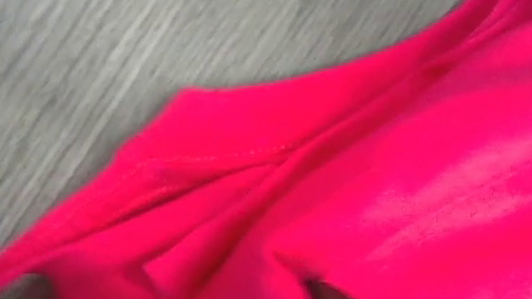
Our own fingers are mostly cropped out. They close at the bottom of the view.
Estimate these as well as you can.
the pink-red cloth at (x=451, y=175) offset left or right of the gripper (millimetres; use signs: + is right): 61
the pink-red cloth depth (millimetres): 124
